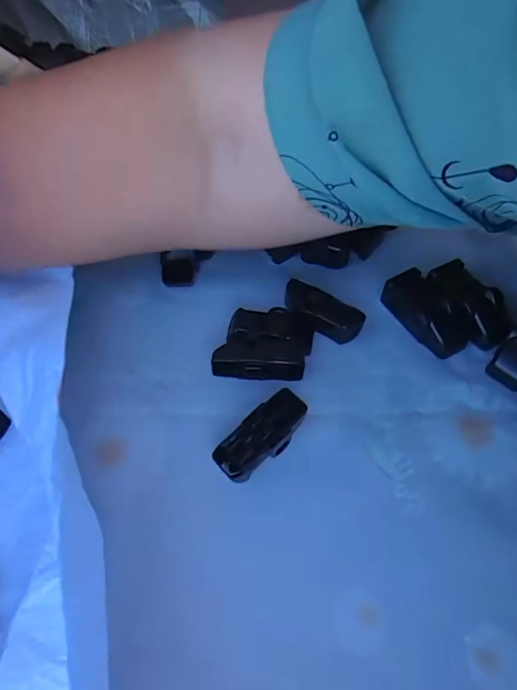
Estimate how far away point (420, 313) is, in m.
0.227
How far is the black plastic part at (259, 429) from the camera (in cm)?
20.0
